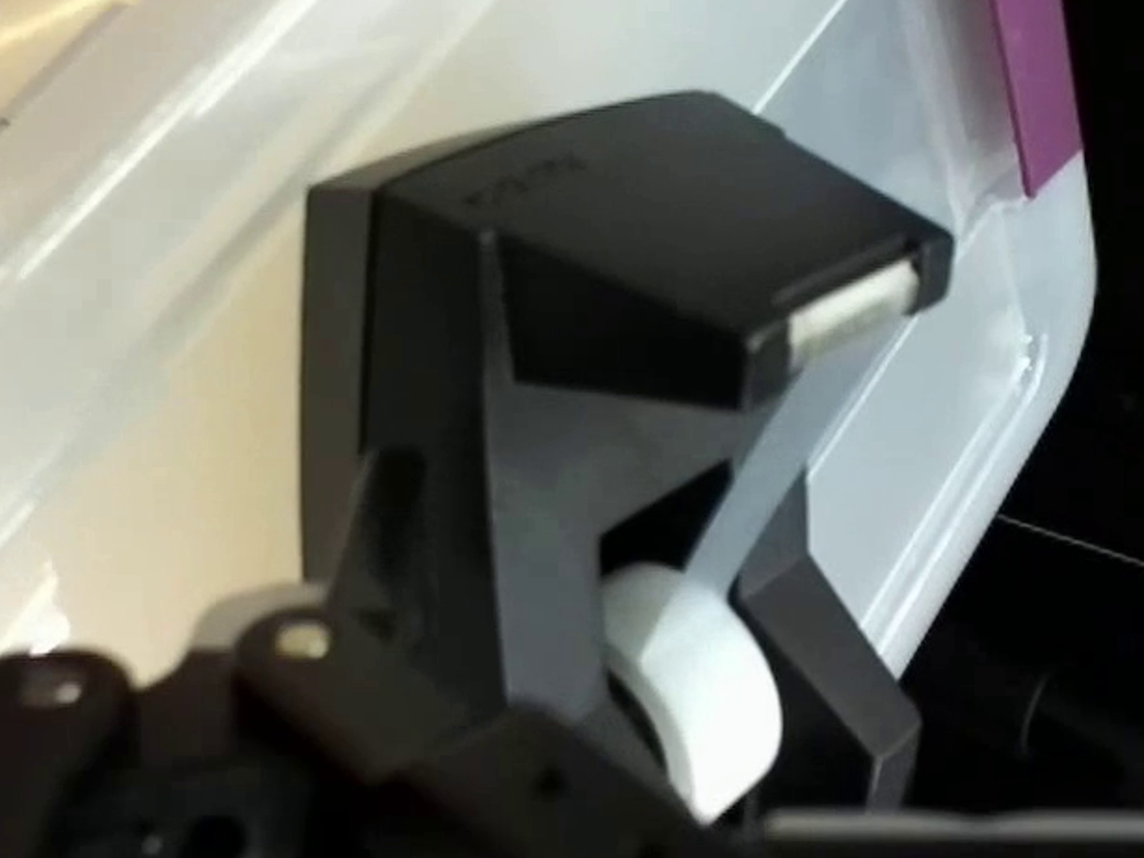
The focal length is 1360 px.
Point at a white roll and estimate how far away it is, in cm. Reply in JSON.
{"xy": [685, 657], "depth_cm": 18.0}
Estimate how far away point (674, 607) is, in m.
0.181
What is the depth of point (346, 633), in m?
0.115
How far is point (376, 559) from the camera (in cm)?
12.9
